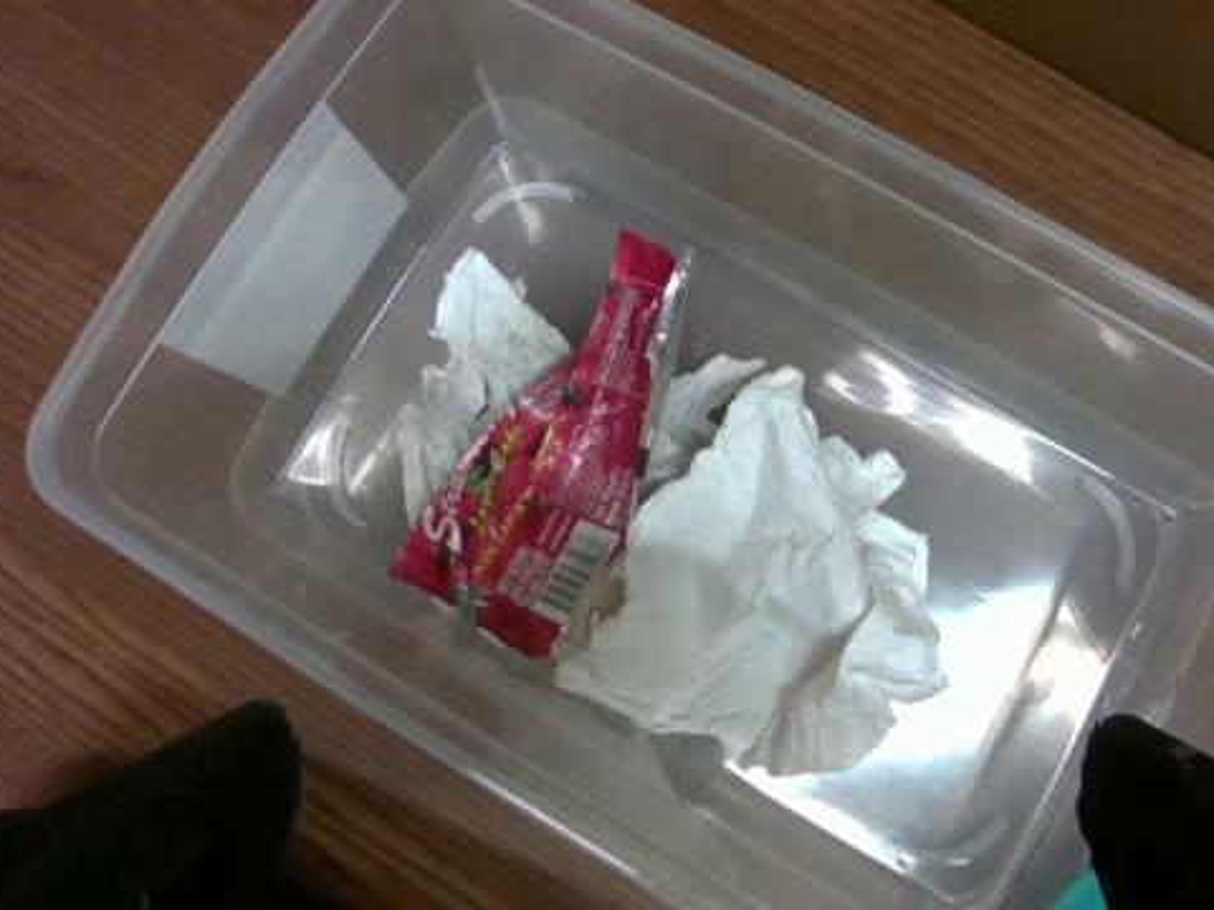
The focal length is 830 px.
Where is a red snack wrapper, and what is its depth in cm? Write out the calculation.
Position in the image: (514, 544)
Opposite edges: (473, 618), (675, 282)
Apparent size = √((675 - 473)² + (618 - 282)²) = 392 px
Actual size ≈ 12.4 cm
Distance from the camera = focal length · actual size / apparent size = 830 · 12.4 / 392 = 26.3 cm
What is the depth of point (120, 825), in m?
0.067
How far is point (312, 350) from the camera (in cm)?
27.9
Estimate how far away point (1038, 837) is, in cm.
27.6
